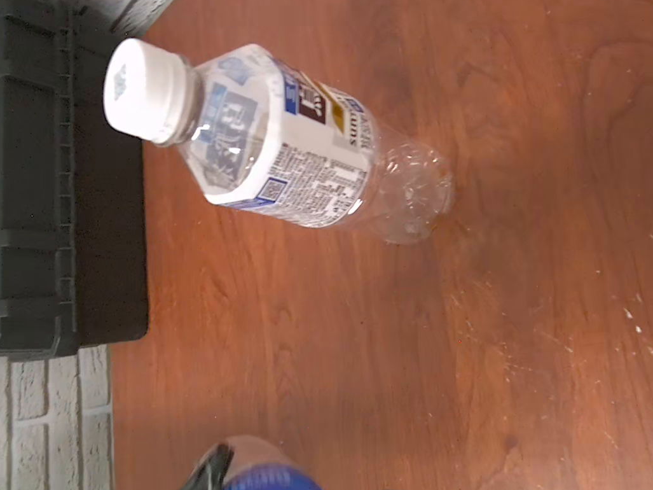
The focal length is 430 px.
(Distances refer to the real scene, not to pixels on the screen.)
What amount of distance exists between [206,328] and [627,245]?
0.372 metres

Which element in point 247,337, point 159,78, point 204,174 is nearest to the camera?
point 159,78

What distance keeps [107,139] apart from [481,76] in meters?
0.455

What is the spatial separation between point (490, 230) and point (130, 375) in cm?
48.6

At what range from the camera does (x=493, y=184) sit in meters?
0.283

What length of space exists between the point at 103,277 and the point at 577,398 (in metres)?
0.481

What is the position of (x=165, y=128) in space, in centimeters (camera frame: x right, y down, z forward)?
(-5.9, -3.9, 15.4)

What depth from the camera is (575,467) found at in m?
0.235

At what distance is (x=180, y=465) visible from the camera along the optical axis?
1.505 ft

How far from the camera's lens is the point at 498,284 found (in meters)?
0.273

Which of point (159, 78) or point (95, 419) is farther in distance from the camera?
point (95, 419)

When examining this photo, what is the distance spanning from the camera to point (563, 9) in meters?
0.272

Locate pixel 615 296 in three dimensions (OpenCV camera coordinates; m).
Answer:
(0.151, 0.027, 0.235)

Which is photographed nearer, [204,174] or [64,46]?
[204,174]

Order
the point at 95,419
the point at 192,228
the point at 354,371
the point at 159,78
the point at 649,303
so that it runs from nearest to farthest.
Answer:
the point at 159,78
the point at 649,303
the point at 354,371
the point at 192,228
the point at 95,419

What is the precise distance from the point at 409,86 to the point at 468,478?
10.07 inches

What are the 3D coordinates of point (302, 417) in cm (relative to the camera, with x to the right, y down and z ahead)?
(-2.2, 13.8, 35.7)

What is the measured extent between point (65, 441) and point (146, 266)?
29.2 cm

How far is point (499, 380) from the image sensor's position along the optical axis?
26.5cm

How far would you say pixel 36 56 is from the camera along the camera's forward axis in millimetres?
495

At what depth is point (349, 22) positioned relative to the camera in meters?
0.377

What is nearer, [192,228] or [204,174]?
[204,174]

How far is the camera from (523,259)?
10.46 inches
